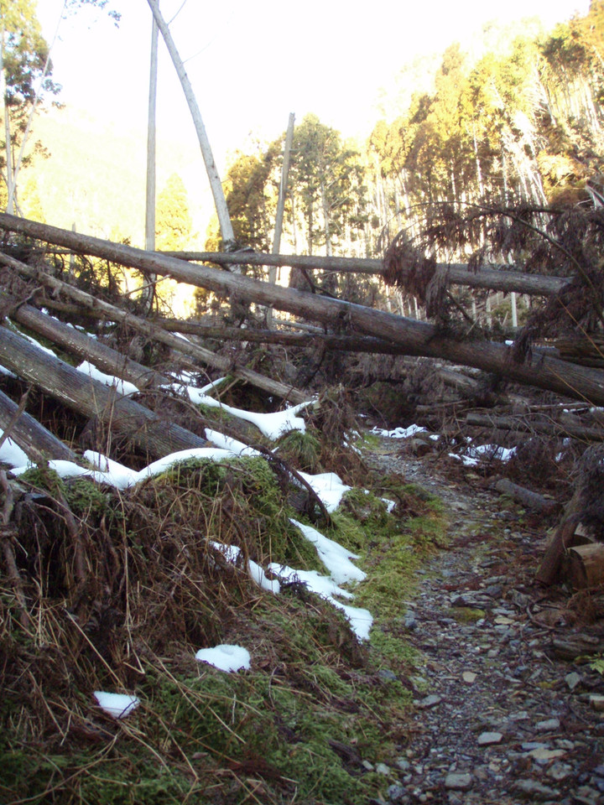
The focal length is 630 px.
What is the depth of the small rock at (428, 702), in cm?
313.3
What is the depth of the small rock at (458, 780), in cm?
250.0
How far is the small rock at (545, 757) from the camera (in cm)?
263.1
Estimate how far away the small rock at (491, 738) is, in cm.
279.7
